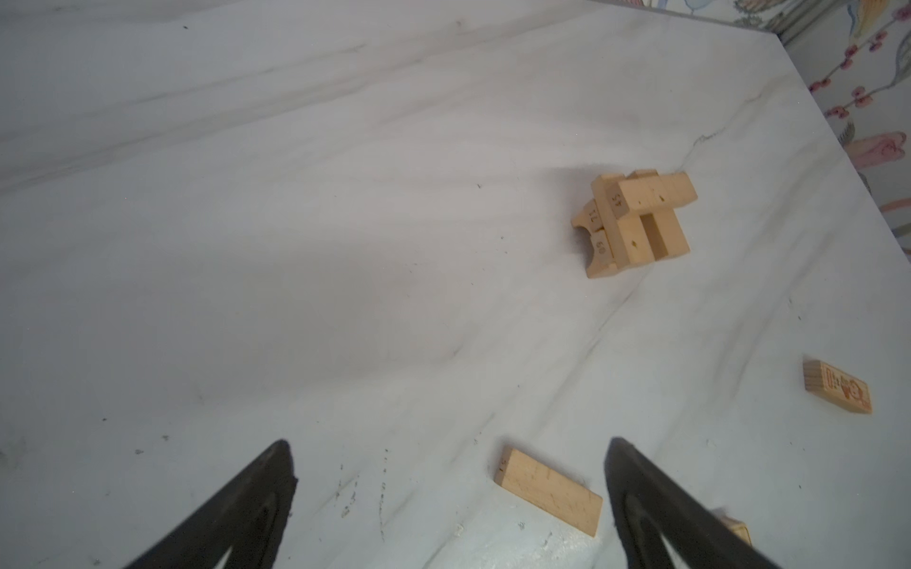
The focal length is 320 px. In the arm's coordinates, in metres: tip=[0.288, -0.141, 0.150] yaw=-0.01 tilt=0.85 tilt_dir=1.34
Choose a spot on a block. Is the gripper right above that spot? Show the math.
Block: at (539, 484)
Where the gripper would land: (399, 428)
Offset right in the image ≈ 0.097 m
Offset up in the image ≈ -0.035 m
Image right, in the arm's axes = (cos(yaw), sin(yaw)) = (cos(-0.01), sin(-0.01)) = (1.000, -0.010)
Image up, in the arm's axes = (-sin(yaw), cos(yaw)) = (0.010, 1.000)
Move = offset right × image right + offset up × image up = 0.097 × (1.000, -0.010) + (-0.035) × (0.010, 1.000) = (0.097, -0.036) m
New position = tip + move = (0.288, -0.141) + (0.097, -0.036) = (0.385, -0.177) m
Distance to move = √(0.097² + (-0.036)²) = 0.103 m
Lined up (within 0.02 m)? 0.103 ≥ 0.02, so no
